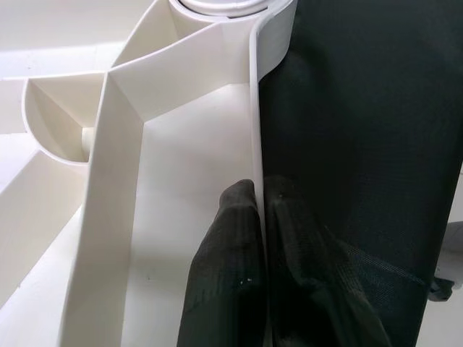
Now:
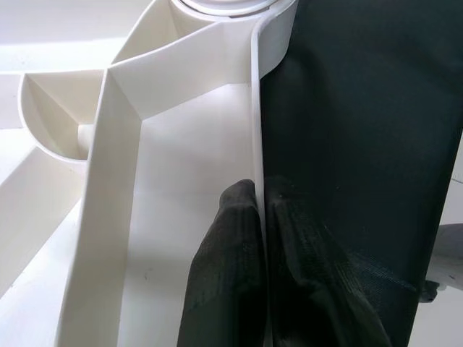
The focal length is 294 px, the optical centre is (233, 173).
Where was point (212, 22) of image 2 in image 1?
[211, 23]
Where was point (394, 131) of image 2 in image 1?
[400, 125]
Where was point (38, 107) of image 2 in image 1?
[45, 110]
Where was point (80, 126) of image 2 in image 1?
[84, 129]
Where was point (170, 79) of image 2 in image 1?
[173, 79]
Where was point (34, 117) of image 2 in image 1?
[41, 121]
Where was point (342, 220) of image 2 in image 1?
[349, 216]
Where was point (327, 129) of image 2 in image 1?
[332, 124]
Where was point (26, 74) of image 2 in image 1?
[29, 79]
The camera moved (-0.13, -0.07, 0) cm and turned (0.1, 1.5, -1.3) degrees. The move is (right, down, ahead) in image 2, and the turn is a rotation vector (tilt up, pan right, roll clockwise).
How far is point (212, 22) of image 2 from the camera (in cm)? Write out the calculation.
Match in image 1: (211, 23)
Lens distortion: small
Without the rotation = (211, 23) rotated by (-0.1, -1.5, 1.3) degrees = (207, 23)
Parallax in x = 207 - 212 = -5 px, too small to triangulate
Estimated depth ~ 14.4 cm
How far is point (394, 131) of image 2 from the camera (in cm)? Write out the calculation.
Match in image 1: (400, 125)
Lens distortion: small
Without the rotation = (400, 125) rotated by (-0.1, -1.5, 1.3) degrees = (391, 130)
Parallax in x = 391 - 394 = -3 px, too small to triangulate
Estimated depth ~ 14.5 cm
